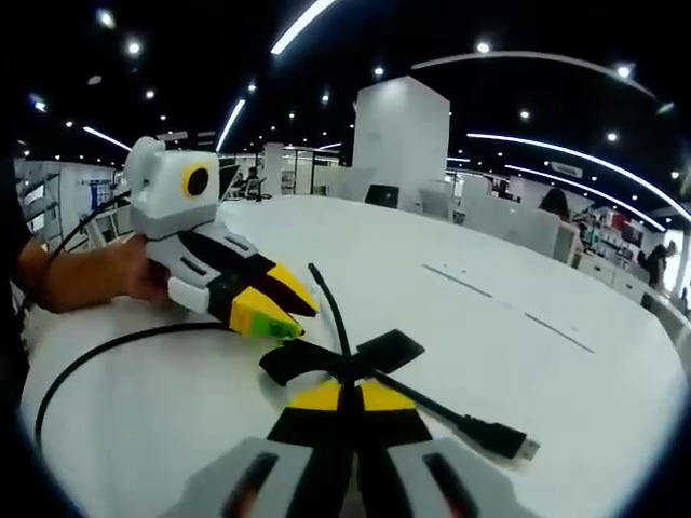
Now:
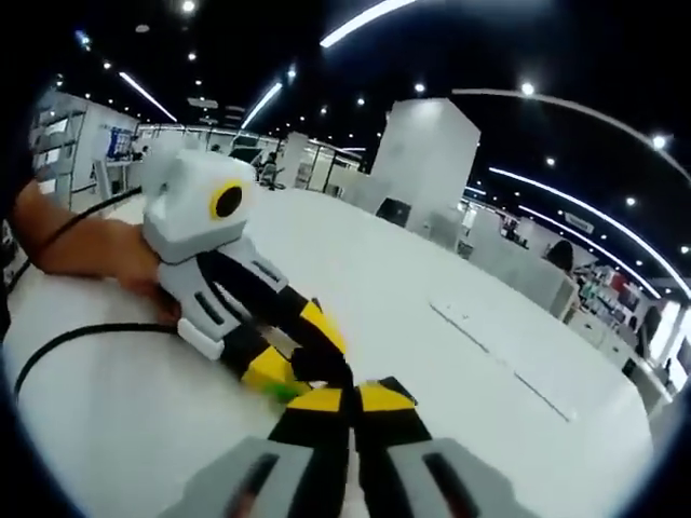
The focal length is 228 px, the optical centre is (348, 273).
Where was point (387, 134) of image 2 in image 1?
[358, 124]
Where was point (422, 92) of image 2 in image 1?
[382, 75]
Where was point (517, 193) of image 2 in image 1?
[500, 153]
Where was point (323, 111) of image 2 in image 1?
[291, 116]
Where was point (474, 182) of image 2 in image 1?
[455, 152]
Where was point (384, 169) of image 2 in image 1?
[364, 158]
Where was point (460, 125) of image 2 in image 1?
[428, 99]
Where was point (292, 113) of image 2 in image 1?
[261, 125]
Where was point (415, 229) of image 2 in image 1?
[406, 208]
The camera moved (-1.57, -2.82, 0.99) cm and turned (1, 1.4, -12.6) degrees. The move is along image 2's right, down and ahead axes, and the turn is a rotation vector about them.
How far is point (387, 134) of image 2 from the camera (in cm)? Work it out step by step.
Same point in image 1: (358, 124)
Lens distortion: too large to triangulate
Depth ≈ 297.3 cm
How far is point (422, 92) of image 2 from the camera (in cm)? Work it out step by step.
Same point in image 1: (382, 75)
Lens distortion: too large to triangulate
Depth ≈ 227.2 cm
